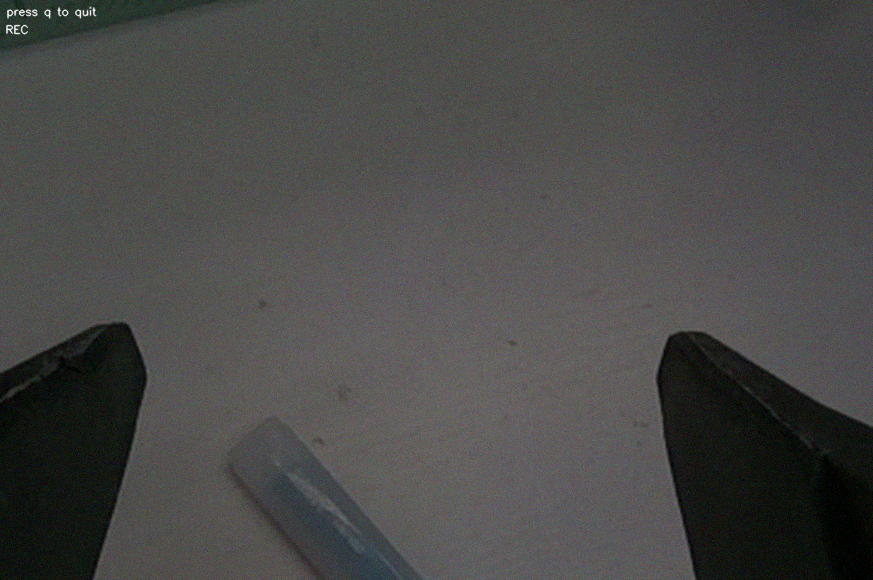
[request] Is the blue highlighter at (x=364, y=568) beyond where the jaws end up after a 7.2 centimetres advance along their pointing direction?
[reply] No
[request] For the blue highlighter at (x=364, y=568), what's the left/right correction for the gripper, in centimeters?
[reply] left: 1.6
